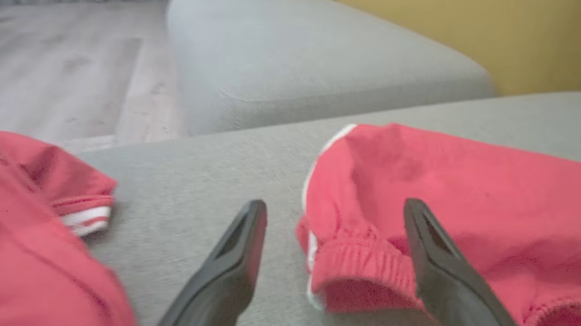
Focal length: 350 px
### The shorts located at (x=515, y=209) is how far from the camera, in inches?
7.5 in

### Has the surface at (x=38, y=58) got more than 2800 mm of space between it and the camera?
nope

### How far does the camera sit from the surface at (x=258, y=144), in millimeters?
320 mm

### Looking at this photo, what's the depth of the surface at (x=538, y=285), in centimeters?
15.1 cm

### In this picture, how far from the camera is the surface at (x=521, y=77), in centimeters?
63.7 cm

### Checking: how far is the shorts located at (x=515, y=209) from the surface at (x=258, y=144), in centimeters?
21.3 cm

